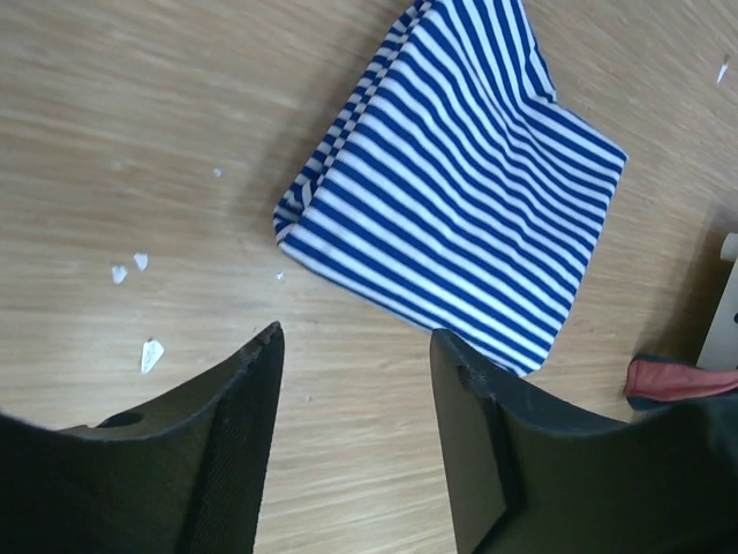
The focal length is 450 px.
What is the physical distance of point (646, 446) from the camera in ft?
0.141

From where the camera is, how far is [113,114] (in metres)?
0.177

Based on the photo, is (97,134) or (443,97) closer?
(97,134)

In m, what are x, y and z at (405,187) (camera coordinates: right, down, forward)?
(0.017, -0.043, 0.214)

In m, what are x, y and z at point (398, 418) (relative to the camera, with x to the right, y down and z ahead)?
(0.019, 0.094, 0.307)

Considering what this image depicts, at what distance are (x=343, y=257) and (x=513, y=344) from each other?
127mm

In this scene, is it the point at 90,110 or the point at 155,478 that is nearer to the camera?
the point at 155,478

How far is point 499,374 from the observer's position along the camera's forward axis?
10.0 cm

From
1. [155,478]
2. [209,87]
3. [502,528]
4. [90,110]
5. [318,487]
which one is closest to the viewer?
[155,478]

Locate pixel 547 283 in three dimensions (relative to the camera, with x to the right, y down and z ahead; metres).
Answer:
(0.107, 0.002, 0.272)

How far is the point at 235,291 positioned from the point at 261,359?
11.6cm

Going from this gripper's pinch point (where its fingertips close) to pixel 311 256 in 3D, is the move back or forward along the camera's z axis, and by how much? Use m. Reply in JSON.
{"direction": "forward", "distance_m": 0.052}

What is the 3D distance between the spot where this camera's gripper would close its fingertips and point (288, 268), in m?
0.098

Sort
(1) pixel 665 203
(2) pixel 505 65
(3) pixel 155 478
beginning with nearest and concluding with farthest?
(3) pixel 155 478
(2) pixel 505 65
(1) pixel 665 203

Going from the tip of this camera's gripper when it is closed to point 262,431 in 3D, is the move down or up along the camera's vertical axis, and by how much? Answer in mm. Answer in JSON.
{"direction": "down", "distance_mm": 21}

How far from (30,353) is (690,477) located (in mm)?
221

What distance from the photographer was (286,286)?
0.779 feet

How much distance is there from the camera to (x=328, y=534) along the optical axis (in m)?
0.300

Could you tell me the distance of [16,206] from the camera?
169mm

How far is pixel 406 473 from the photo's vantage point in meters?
0.326

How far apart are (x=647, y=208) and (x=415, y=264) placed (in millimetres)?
302

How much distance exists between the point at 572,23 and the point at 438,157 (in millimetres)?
169

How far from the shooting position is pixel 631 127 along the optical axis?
36.6 centimetres

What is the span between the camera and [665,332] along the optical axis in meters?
0.498

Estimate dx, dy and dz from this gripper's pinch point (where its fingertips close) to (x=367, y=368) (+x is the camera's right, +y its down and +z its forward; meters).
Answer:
(0.002, 0.037, 0.132)

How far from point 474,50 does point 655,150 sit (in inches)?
10.10

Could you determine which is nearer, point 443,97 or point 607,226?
point 443,97
